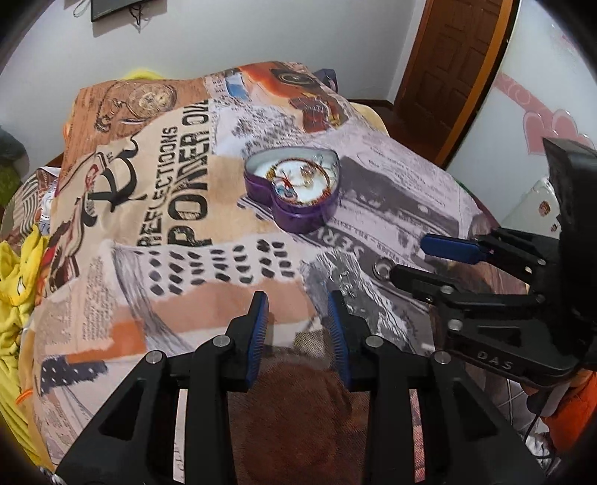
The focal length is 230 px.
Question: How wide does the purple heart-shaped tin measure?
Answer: 9.2 cm.

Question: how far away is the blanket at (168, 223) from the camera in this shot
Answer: 18.7 cm.

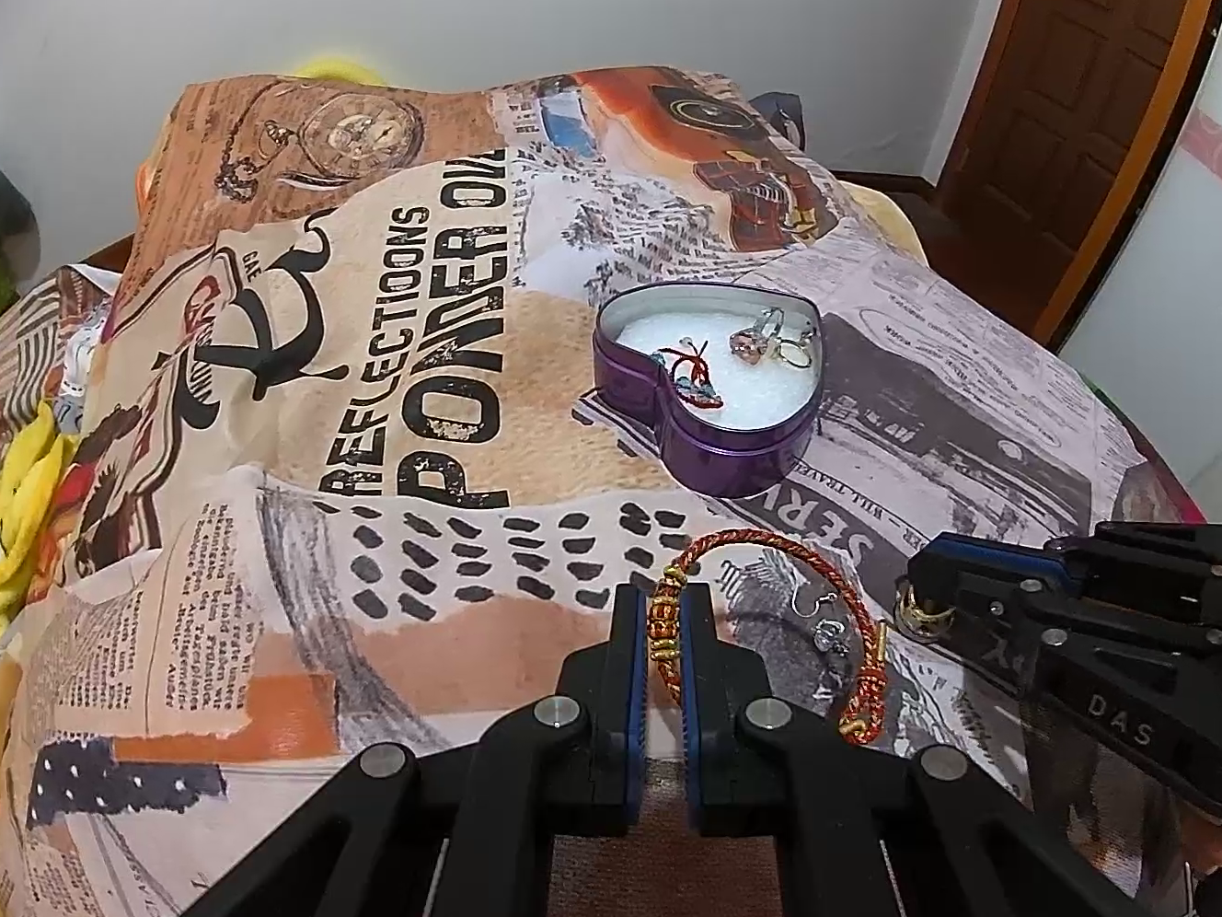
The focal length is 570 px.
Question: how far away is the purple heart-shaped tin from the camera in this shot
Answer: 20.7 cm.

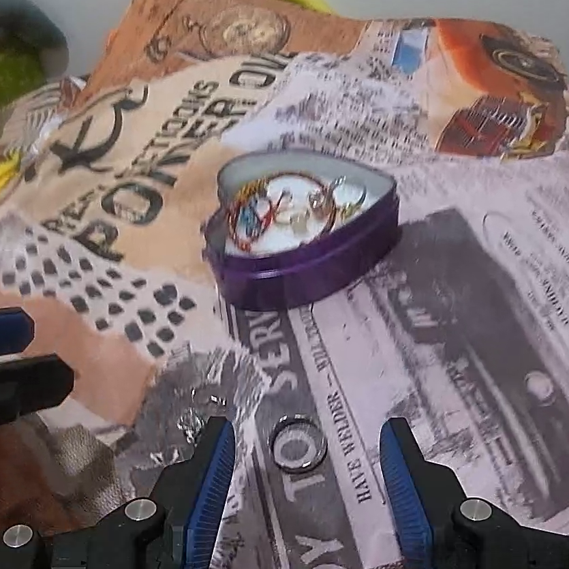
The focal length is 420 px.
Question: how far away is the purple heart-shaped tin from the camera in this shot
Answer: 19.0 cm.

